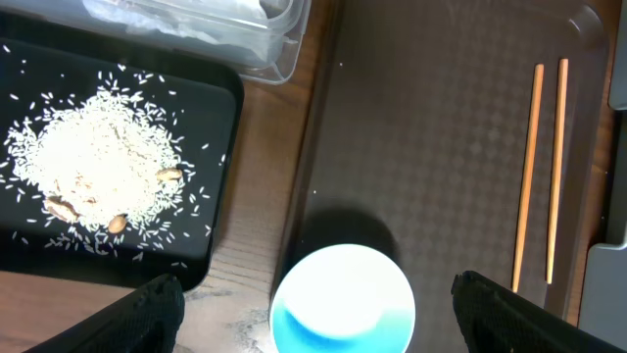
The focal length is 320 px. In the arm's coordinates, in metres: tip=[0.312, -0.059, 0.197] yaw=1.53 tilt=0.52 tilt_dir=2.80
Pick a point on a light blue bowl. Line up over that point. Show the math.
Light blue bowl: at (343, 312)
Spot straight below the gripper: (278, 222)
Gap right in the image ≈ 0.061 m
Gap up in the image ≈ -0.084 m
Image right, in the arm's axes = (cos(yaw), sin(yaw)) = (cos(1.53), sin(1.53)) = (0.041, 0.999)
Image up, in the arm's axes = (-sin(yaw), cos(yaw)) = (-0.999, 0.041)
Move = gap right × image right + gap up × image up = 0.061 × (0.041, 0.999) + (-0.084) × (-0.999, 0.041) = (0.086, 0.057) m
New position = tip + move = (0.312, -0.059) + (0.086, 0.057) = (0.398, -0.002) m
Distance to move = √(0.086² + 0.057²) = 0.103 m
Lined up before the move (within 0.02 m)? 0.103 ≥ 0.02, so no
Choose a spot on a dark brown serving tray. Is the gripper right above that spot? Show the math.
Dark brown serving tray: at (412, 157)
Spot straight below the gripper: (278, 222)
Gap right in the image ≈ 0.133 m
Gap up in the image ≈ 0.063 m
Image right, in the arm's axes = (cos(yaw), sin(yaw)) = (cos(1.53), sin(1.53)) = (0.041, 0.999)
Image up, in the arm's axes = (-sin(yaw), cos(yaw)) = (-0.999, 0.041)
Move = gap right × image right + gap up × image up = 0.133 × (0.041, 0.999) + 0.063 × (-0.999, 0.041) = (-0.057, 0.135) m
New position = tip + move = (0.312, -0.059) + (-0.057, 0.135) = (0.255, 0.076) m
Distance to move = √((-0.057)² + 0.135²) = 0.147 m
Lined up (within 0.02 m)? 0.147 ≥ 0.02, so no
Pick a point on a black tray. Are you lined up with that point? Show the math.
Black tray: at (66, 54)
Spot straight below the gripper: (278, 222)
Gap right in the image ≈ -0.185 m
Gap up in the image ≈ 0.145 m
Image right, in the arm's axes = (cos(yaw), sin(yaw)) = (cos(1.53), sin(1.53)) = (0.041, 0.999)
Image up, in the arm's axes = (-sin(yaw), cos(yaw)) = (-0.999, 0.041)
Move = gap right × image right + gap up × image up = -0.185 × (0.041, 0.999) + 0.145 × (-0.999, 0.041) = (-0.152, -0.179) m
New position = tip + move = (0.312, -0.059) + (-0.152, -0.179) = (0.160, -0.238) m
Distance to move = √((-0.152)² + (-0.179)²) = 0.235 m
Lined up (within 0.02 m)? 0.235 ≥ 0.02, so no
